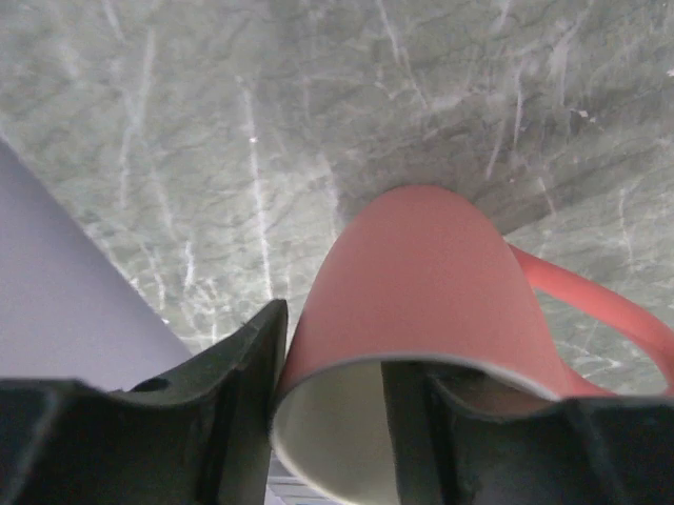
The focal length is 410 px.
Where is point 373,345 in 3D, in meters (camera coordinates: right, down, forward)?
(0.008, 0.019, 0.085)

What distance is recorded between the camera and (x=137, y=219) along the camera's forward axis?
0.22 meters

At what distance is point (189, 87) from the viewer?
16.5cm

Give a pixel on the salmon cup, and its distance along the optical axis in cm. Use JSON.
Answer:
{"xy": [421, 274], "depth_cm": 9.9}

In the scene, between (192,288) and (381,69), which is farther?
(192,288)

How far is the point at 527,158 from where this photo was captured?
159mm

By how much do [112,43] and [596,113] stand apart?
0.600ft

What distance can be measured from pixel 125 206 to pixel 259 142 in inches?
3.48

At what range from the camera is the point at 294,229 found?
0.665 feet

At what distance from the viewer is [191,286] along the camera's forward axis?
0.803 feet

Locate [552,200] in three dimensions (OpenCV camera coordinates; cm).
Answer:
(8.9, -2.3, 16.8)

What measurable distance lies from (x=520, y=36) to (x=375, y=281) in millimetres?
99

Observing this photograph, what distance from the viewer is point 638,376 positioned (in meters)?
0.23

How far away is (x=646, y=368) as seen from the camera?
221mm

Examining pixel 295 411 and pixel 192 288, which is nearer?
pixel 295 411

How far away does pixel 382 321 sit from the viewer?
0.09 meters

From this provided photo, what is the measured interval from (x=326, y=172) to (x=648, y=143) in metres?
0.12

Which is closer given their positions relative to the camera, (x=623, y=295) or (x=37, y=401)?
(x=37, y=401)
